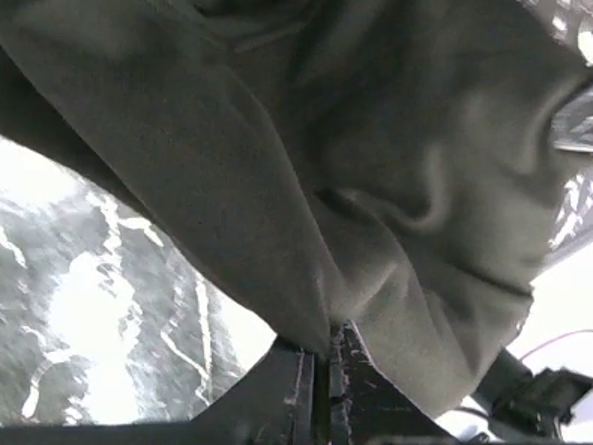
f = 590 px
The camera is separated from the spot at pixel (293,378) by 9.8 centimeters.
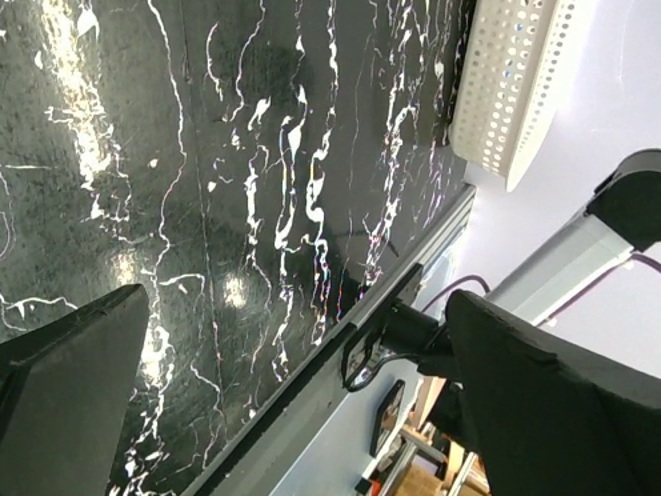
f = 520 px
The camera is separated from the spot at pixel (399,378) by 92.0 centimeters.
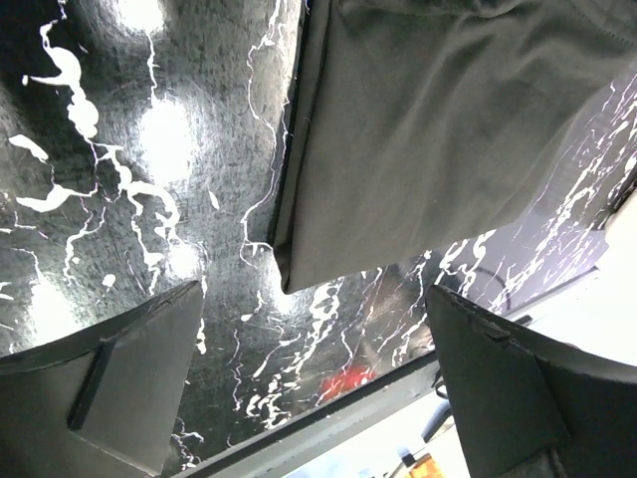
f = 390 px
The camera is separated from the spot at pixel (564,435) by 6.2 centimeters.
